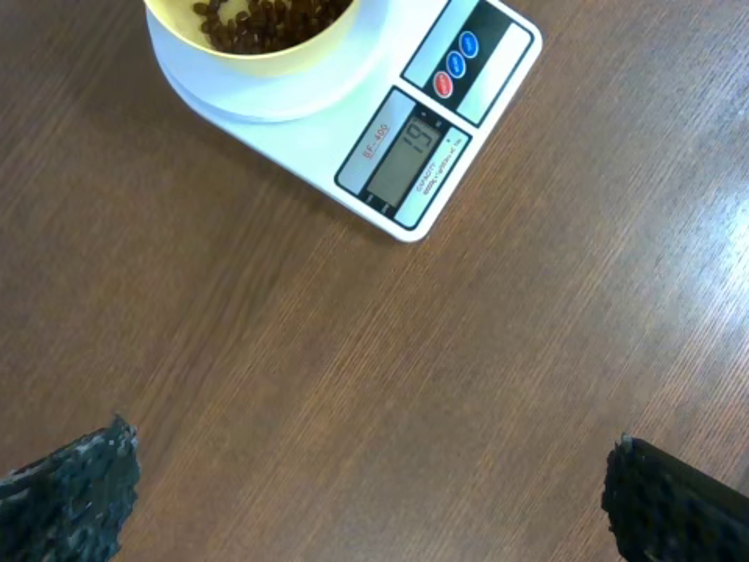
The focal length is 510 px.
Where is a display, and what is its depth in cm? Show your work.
Location: (415, 145)
Endpoints: (380, 198), (427, 126)
Size in pixels = √((427 − 380)² + (198 − 126)²) = 86 px
Real size ≈ 5.1 cm
Depth = focal length × real size / size in pixels = 510 × 5.1 / 86 = 30.2 cm
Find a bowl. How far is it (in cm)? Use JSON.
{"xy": [291, 61], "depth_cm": 25.0}
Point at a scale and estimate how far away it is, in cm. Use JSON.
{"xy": [373, 124], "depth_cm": 29.4}
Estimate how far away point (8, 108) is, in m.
0.325
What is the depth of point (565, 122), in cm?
31.2
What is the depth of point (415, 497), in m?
0.298
